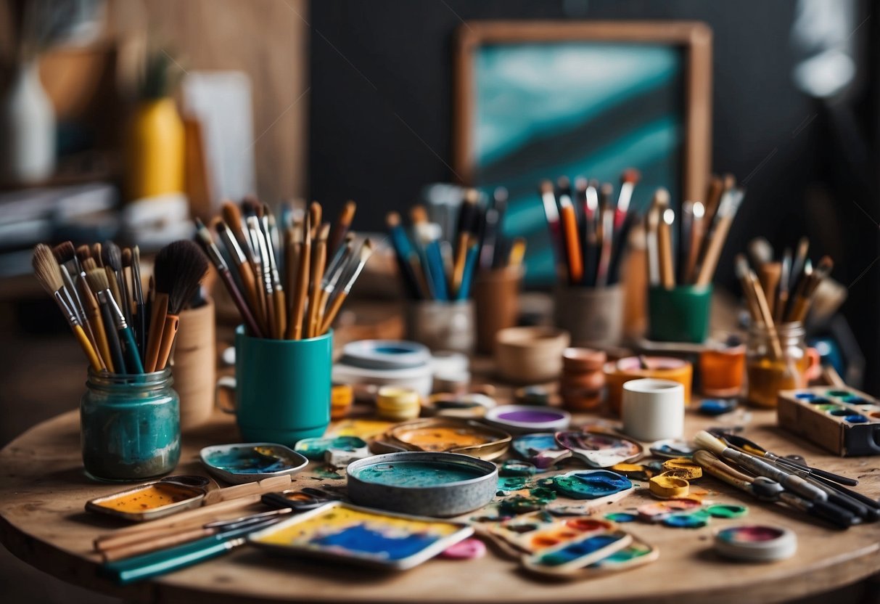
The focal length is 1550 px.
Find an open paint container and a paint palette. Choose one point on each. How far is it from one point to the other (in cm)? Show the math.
Open paint container: pixel (422, 483), depth ≈ 123.3 cm
Paint palette: pixel (360, 537), depth ≈ 113.8 cm
Offset across the image ≈ 5.2 cm
Depth offset = 123.3 - 113.8 = 9.5 cm
Straight-line distance = √(offset across the image² + depth offset²) = √(5.2² + 9.5²) = 10.8 cm
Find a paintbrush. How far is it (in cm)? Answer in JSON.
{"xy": [275, 276], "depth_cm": 136.1}
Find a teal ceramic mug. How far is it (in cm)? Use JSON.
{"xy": [281, 388], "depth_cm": 135.8}
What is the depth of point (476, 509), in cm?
121.3
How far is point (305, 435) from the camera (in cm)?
137.2
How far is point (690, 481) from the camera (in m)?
1.281
